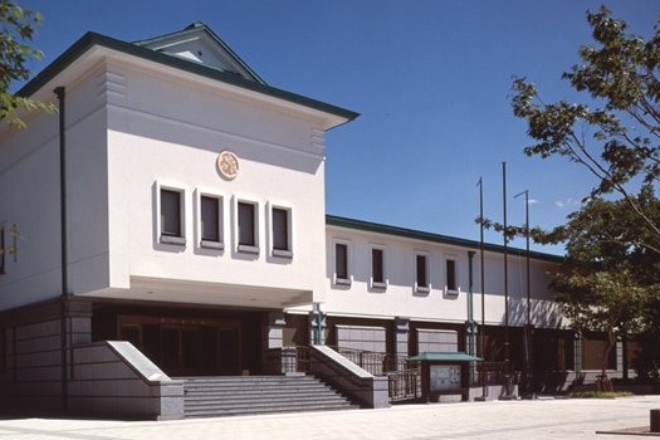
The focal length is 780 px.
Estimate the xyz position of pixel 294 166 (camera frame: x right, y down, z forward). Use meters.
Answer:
(-1.19, -1.81, 26.57)

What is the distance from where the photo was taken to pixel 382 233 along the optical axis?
33.2 metres

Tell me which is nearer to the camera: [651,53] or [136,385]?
[651,53]

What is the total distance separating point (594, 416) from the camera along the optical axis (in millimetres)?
20623

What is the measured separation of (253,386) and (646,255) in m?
22.0

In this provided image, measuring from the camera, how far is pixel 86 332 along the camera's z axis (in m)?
23.3

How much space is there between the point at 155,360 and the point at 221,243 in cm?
552

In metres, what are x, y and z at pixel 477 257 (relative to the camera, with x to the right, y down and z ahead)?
(7.09, 1.79, 37.95)

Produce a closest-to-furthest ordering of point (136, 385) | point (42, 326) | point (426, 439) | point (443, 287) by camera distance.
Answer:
point (426, 439), point (136, 385), point (42, 326), point (443, 287)

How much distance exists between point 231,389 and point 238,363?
17.7 feet

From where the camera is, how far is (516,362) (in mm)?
39155

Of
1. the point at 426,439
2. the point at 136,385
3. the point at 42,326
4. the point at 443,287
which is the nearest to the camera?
the point at 426,439

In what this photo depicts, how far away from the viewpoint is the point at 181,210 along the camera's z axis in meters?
23.4

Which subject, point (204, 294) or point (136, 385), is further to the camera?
point (204, 294)

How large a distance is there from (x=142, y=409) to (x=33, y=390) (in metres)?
7.09

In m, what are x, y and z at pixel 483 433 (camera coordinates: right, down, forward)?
(3.05, 4.24, 15.65)

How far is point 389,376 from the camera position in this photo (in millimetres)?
28971

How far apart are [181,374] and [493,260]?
18.1 meters

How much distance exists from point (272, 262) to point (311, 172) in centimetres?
360

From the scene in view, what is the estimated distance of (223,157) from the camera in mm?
24552

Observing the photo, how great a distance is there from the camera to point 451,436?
1484cm

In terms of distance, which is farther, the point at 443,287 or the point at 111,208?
the point at 443,287

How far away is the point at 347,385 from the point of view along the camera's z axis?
25448 millimetres
